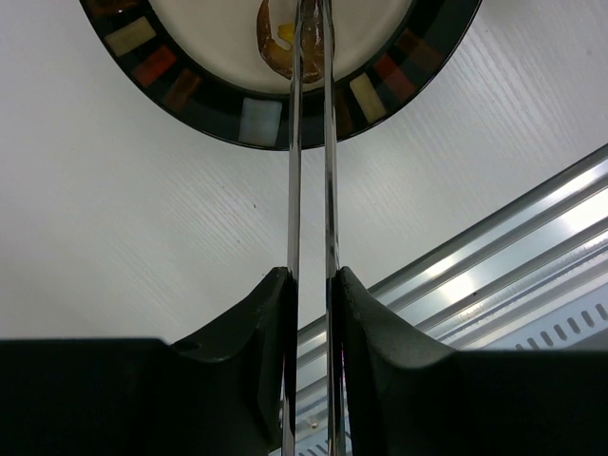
**Question:** How far back from the lens is pixel 438,327 (inches)? Round it. Answer in a sentence.
**Answer:** Pixel 438,327 sits about 12 in away.

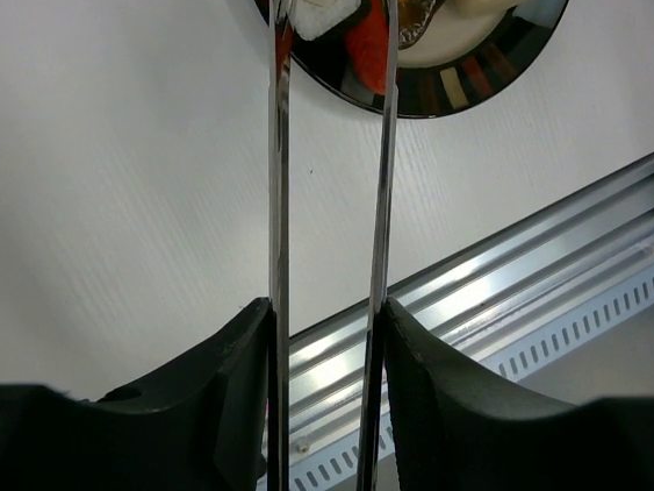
**Question:** How far back from the lens is pixel 193,275 (inches)? Round it. Answer in a sentence.
**Answer:** Pixel 193,275 sits about 12 in away.

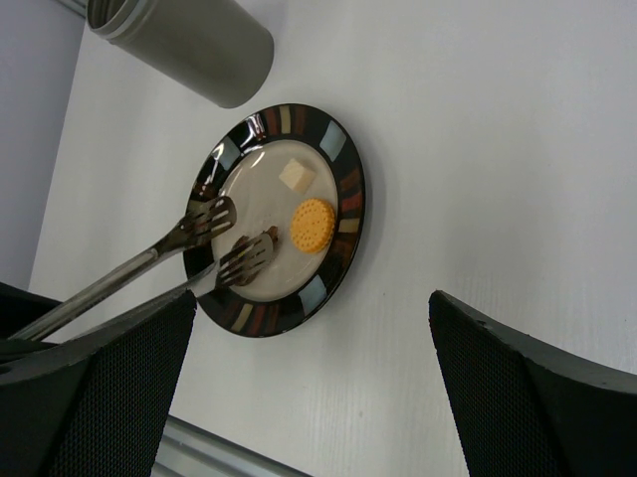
**Question:** How far back from the lens is pixel 379,215 (inches)? Round it. Answer in a sentence.
**Answer:** Pixel 379,215 sits about 13 in away.

